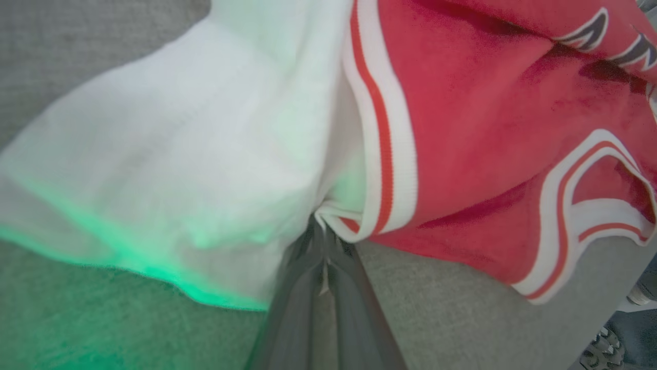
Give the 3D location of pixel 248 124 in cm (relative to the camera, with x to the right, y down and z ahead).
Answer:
(-2.6, -1.7, 8.2)

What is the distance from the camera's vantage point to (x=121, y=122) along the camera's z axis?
7.3 centimetres

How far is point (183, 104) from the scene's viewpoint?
0.266ft

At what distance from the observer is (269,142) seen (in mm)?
80

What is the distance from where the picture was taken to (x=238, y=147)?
7.9 cm

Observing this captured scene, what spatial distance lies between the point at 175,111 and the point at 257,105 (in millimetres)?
26

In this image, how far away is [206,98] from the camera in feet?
0.27

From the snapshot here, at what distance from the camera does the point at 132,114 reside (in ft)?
0.25

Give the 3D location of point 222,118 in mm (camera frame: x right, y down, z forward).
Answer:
(-34, -19, 82)

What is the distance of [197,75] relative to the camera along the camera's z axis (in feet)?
0.27

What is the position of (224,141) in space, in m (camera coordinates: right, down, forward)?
(-0.033, -0.011, 0.080)

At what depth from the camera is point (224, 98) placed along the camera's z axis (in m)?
0.08

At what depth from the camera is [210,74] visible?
8.2 cm
